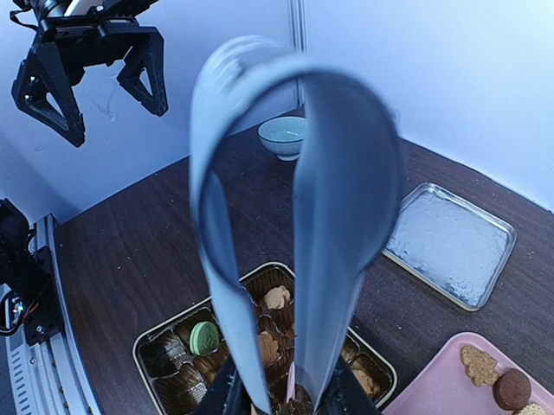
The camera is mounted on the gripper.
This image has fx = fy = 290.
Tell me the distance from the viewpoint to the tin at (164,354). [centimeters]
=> Maybe 24.9 cm.
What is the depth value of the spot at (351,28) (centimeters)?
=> I'd estimate 58.3 cm.
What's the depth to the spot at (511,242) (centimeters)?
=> That's 35.0 cm.
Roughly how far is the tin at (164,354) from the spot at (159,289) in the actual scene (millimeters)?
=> Estimated: 120 mm.
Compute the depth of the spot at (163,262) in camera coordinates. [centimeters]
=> The spot at (163,262) sits about 38.9 cm away.
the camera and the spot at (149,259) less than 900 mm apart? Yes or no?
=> Yes
